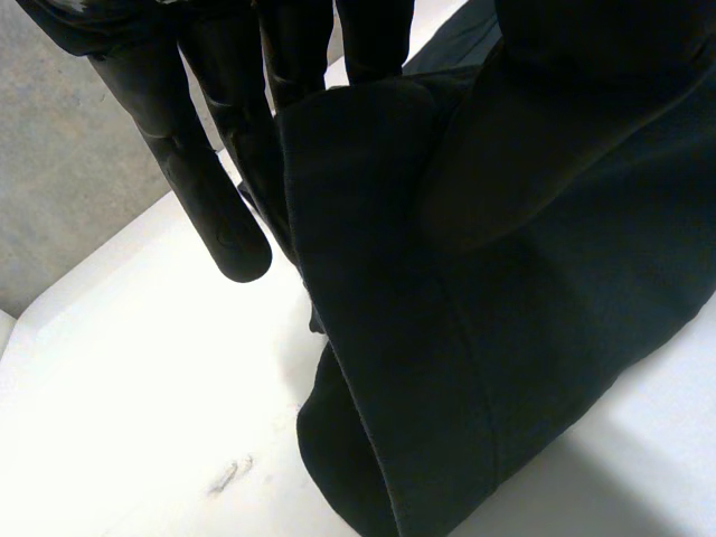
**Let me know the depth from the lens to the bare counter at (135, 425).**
about 28.6 centimetres

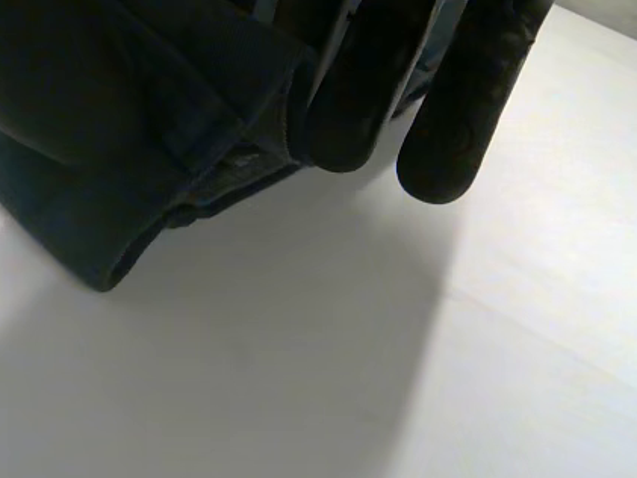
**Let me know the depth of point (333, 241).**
about 15.7 centimetres

